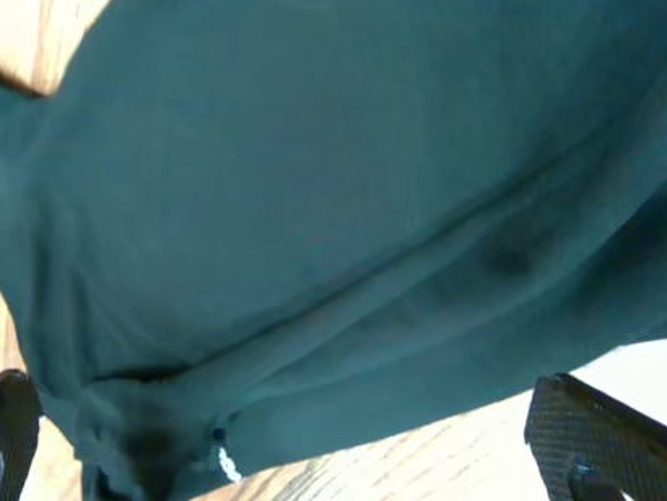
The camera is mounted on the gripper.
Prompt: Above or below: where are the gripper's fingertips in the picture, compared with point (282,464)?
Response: above

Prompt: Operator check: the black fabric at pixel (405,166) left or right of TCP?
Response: right

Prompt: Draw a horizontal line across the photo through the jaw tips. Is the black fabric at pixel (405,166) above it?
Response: yes

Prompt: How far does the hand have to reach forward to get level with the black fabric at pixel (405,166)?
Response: around 137 millimeters

